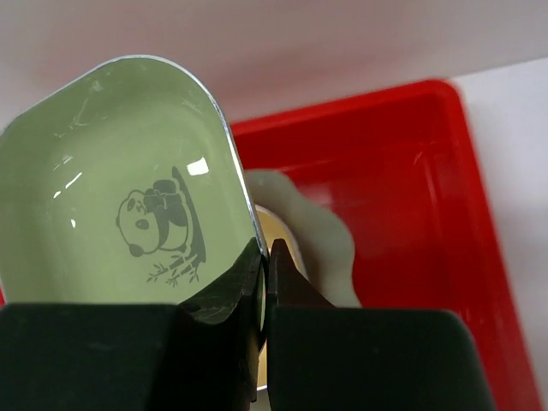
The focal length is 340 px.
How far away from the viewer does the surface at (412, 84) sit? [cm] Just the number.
25.3
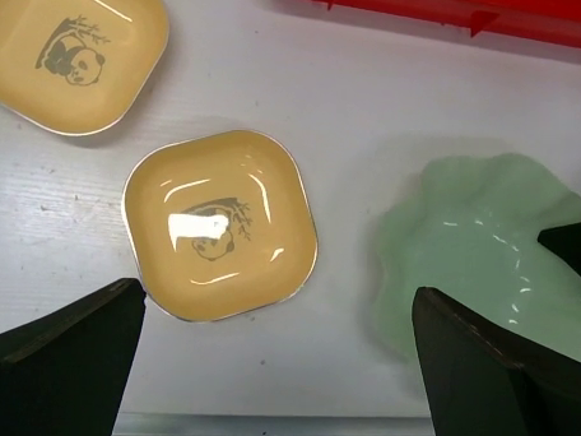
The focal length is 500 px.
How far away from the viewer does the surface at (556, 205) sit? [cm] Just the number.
46.1
